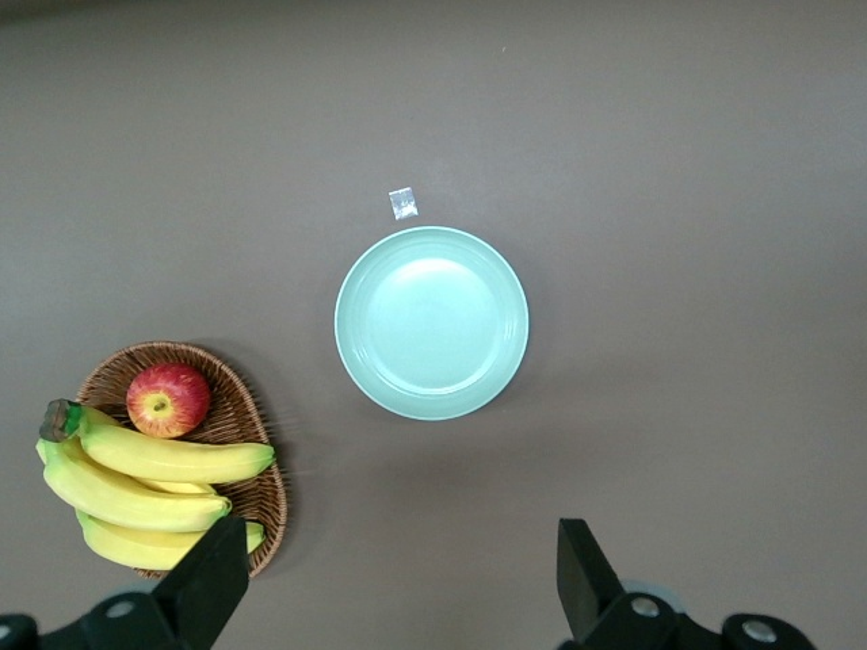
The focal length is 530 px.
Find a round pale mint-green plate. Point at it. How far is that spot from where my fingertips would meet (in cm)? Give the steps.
Where the fingertips would meet: at (404, 529), depth: about 16.4 cm
Round pale mint-green plate: at (431, 322), depth: about 54.7 cm
Ahead = object depth - fingertip depth = 54.7 - 16.4 = 38.3 cm
Right of the fingertips: about 0.4 cm
Down from the fingertips: about -7.1 cm
Total distance = sqrt(ahead^2 + right^2 + down^2) = sqrt(38.3^2 + 0.4^2 + (-7.1)^2) = 39.0 cm
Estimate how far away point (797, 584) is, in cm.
56.9
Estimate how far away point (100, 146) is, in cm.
55.1
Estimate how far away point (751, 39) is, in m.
0.514
